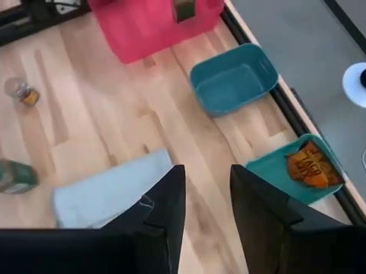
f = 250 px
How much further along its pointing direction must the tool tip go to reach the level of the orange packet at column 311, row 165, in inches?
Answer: 10.0 inches
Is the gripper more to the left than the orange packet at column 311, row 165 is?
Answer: yep
